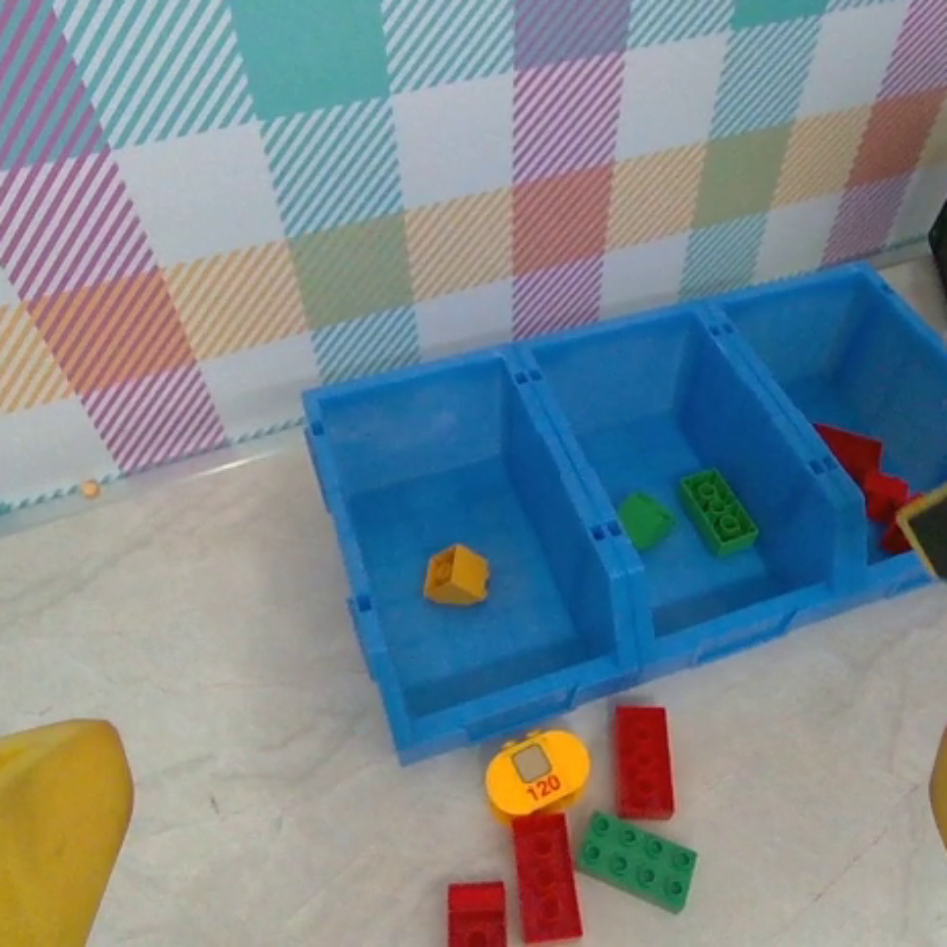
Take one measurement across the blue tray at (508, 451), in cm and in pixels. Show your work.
Physical span ≈ 25.0 cm
Opposite edges: (628, 318), (712, 657)
Span in pixels = √((712 - 628)² + (657 - 318)²) = 349 px
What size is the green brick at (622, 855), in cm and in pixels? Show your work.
Physical span ≈ 6.4 cm
Opposite edges: (583, 838), (690, 884)
Span in pixels = √((690 - 583)² + (884 - 838)²) = 116 px
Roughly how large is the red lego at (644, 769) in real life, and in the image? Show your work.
Physical span ≈ 6.6 cm
Opposite edges: (643, 706), (645, 818)
Span in pixels = √((645 - 643)² + (818 - 706)²) = 112 px
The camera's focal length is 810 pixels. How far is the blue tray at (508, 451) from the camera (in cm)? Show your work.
Depth = focal length · physical span / span in pixels = 810 · 25.0 / 349 = 58.0 cm
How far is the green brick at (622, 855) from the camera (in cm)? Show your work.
Depth = focal length · physical span / span in pixels = 810 · 6.4 / 116 = 44.7 cm
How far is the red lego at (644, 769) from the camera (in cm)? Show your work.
Depth = focal length · physical span / span in pixels = 810 · 6.6 / 112 = 47.7 cm
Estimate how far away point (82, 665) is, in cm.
54.1
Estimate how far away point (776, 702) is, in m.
0.534
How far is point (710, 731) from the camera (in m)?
0.521
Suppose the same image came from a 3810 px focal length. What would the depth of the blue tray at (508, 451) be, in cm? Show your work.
Depth = focal length · physical span / span in pixels = 3810 · 25.0 / 349 = 272.9 cm
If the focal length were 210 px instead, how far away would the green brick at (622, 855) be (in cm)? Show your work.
Depth = focal length · physical span / span in pixels = 210 · 6.4 / 116 = 11.6 cm
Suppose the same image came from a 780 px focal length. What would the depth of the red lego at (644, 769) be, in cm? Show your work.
Depth = focal length · physical span / span in pixels = 780 · 6.6 / 112 = 46.0 cm
